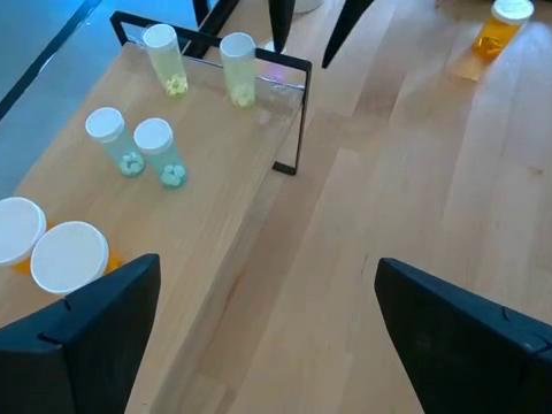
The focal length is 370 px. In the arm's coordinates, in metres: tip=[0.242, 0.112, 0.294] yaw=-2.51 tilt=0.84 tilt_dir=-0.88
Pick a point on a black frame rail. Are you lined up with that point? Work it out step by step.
Black frame rail: pixel (294, 61)
Spot straight below the gripper: (268, 368)
Error right in the image ≈ 0.031 m
Error up in the image ≈ 0.222 m
Image right, in the arm's axes = (cos(yaw), sin(yaw)) = (cos(-2.51), sin(-2.51)) = (-0.807, -0.590)
Image up, in the arm's axes = (-sin(yaw), cos(yaw)) = (0.590, -0.807)
Move = error right × image right + error up × image up = 0.031 × (-0.807, -0.590) + 0.222 × (0.590, -0.807) = (0.106, -0.197) m
New position = tip + move = (0.242, 0.112) + (0.106, -0.197) = (0.348, -0.085) m
Length of the move = √(0.106² + (-0.197)²) = 0.224 m
Lined up (within 0.02 m)? 0.224 ≥ 0.02, so no
